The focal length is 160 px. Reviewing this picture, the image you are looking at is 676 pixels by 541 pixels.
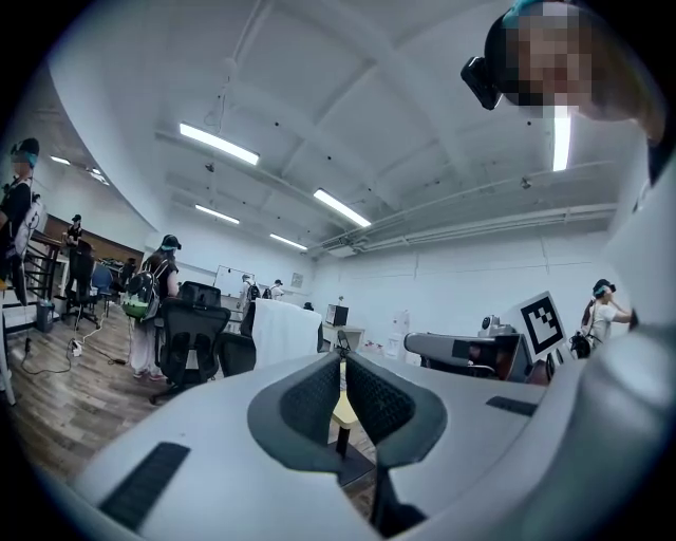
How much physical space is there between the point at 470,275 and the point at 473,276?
68 mm

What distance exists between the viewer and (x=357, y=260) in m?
5.246

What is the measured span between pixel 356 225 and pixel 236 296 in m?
4.724

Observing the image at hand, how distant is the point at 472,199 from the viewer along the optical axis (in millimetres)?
2575

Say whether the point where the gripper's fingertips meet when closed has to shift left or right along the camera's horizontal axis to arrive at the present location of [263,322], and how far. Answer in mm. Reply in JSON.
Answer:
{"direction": "left", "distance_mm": 276}

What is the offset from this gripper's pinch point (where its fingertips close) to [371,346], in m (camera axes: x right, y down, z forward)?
(0.839, 1.949, 3.844)

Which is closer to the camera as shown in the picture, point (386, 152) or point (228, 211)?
point (386, 152)

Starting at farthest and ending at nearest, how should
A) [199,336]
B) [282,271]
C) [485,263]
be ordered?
[282,271] > [485,263] > [199,336]

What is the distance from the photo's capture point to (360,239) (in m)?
4.541

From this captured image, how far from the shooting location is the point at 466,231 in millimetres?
2476

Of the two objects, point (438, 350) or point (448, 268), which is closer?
point (438, 350)

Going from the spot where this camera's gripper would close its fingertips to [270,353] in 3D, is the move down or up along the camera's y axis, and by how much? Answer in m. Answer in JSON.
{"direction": "down", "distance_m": 0.232}

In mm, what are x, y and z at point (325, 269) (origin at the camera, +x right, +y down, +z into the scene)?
(-545, -28, 6426)

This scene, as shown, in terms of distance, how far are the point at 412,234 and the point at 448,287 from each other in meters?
1.392

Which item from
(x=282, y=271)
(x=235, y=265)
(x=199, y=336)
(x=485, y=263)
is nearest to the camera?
(x=199, y=336)

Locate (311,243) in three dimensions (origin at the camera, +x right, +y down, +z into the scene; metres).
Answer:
(-1.093, -1.052, 6.067)

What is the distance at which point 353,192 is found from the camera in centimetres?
363.0

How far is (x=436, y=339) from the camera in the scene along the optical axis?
164 mm

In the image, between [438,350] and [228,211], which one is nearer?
[438,350]

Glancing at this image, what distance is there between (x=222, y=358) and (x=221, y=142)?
261.4 cm

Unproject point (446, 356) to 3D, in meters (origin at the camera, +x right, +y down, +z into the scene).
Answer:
(0.122, 0.098, 0.149)

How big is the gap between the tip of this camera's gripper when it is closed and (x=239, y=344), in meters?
0.751

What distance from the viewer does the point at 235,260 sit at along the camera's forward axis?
16.639 feet

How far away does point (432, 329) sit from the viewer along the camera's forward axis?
2.993 meters

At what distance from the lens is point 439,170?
2581 mm

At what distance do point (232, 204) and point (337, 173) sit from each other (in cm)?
357.0

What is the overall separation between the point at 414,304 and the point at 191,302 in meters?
3.852
